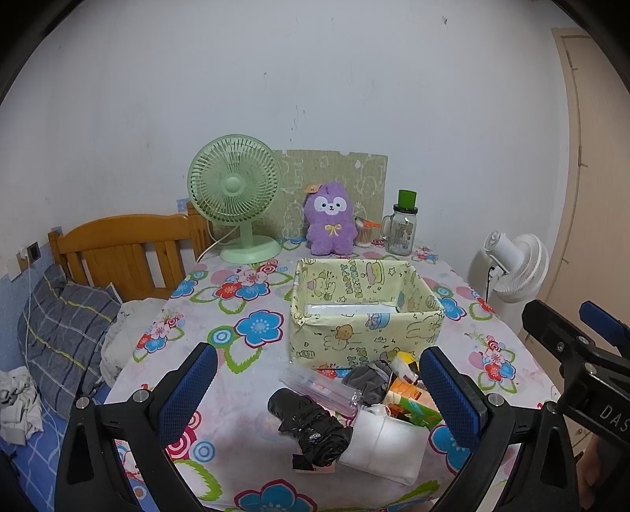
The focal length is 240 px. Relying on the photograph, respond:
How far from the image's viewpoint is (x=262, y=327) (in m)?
0.391

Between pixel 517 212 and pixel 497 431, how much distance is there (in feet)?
3.766

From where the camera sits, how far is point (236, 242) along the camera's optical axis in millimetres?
670

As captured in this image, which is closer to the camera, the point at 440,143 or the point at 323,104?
the point at 323,104

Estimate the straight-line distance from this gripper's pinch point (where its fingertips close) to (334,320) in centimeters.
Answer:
13.6

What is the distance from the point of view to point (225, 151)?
1.445ft

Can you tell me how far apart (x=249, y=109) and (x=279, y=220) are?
1.213 ft

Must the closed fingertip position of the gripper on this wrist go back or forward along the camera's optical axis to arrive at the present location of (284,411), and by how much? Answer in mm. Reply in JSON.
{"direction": "forward", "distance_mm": 92}

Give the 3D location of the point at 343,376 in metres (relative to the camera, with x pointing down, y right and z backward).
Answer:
(0.137, 0.035, -0.307)

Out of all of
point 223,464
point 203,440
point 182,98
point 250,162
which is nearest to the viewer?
point 223,464

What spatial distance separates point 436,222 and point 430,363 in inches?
32.10

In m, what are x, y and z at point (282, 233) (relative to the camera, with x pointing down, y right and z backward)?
(-0.135, -0.114, -0.767)

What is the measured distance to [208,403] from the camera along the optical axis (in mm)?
252

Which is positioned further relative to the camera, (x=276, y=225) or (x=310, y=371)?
(x=276, y=225)

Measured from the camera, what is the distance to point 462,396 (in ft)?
0.220

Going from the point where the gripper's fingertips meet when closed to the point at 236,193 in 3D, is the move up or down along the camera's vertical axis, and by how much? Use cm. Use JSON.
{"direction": "up", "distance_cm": 21.1}

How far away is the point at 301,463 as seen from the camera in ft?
0.622

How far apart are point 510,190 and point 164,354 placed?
1226mm

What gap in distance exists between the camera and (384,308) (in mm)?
426

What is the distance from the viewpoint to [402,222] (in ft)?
2.088

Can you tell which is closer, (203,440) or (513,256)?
(203,440)

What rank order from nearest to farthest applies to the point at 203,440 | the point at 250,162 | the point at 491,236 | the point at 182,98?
the point at 203,440
the point at 250,162
the point at 182,98
the point at 491,236

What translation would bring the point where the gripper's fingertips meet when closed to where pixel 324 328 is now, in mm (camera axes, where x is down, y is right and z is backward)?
(25, 8, -138)

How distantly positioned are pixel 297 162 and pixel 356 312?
1.613 ft

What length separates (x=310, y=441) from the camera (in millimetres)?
186

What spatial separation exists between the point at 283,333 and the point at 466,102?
3.072 ft

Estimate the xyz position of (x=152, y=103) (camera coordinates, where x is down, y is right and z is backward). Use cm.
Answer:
(-56.4, -54.3, -50.1)
